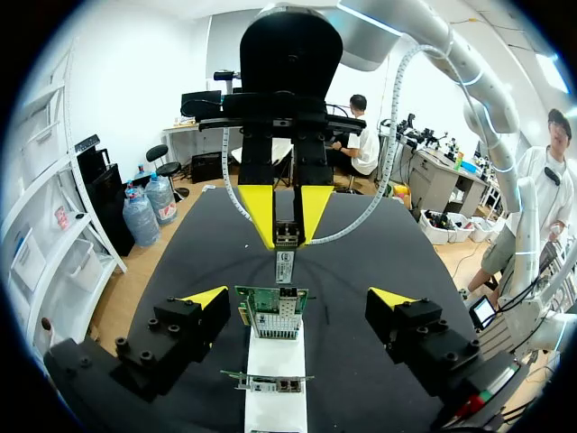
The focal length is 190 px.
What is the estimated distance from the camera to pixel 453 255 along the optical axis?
4.801 feet

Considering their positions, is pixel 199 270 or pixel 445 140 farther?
pixel 445 140

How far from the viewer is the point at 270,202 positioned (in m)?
0.132

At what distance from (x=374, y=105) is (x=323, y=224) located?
2.807 meters

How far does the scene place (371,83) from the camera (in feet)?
7.017

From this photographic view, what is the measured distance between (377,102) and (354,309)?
303.1 centimetres

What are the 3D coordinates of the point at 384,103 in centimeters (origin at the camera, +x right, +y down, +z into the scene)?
(135.2, -181.9, 230.7)

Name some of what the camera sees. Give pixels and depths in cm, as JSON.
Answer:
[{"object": "network port", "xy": [282, 317], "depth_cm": 18.3}]

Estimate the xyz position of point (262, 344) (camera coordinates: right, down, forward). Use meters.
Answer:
(-0.046, 0.166, 0.214)

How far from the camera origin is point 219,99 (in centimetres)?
214.8

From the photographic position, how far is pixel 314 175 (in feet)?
0.463

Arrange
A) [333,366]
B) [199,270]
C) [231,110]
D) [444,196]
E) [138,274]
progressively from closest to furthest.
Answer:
[231,110], [333,366], [199,270], [138,274], [444,196]

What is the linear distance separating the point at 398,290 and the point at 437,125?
334.8cm

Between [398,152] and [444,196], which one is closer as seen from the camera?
[444,196]

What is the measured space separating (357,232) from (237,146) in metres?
2.734

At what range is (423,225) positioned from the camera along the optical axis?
1.586 m

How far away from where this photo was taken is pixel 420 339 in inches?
1.92

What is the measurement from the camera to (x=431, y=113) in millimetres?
2148
